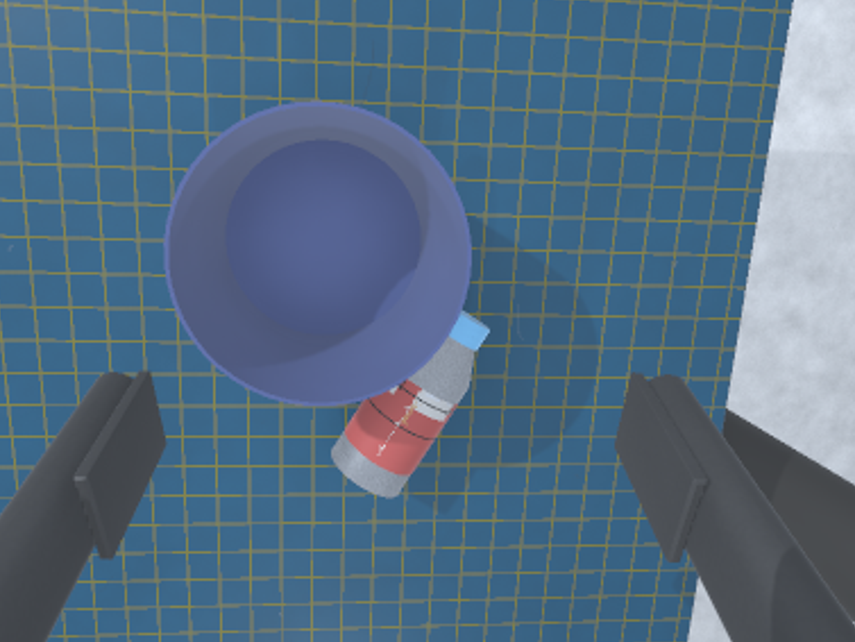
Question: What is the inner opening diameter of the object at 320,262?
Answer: roughly 12.1 centimeters

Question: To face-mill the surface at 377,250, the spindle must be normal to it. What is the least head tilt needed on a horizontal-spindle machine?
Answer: roughly 90 degrees

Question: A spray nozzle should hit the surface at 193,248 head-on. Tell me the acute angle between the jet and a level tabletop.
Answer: roughly 5 degrees

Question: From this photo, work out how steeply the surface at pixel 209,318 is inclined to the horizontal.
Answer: roughly 85 degrees

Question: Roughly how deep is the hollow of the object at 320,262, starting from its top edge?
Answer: roughly 8.6 centimeters

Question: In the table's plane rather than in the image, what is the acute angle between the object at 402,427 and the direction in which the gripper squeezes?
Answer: roughly 58 degrees

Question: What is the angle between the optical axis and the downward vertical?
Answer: roughly 15 degrees

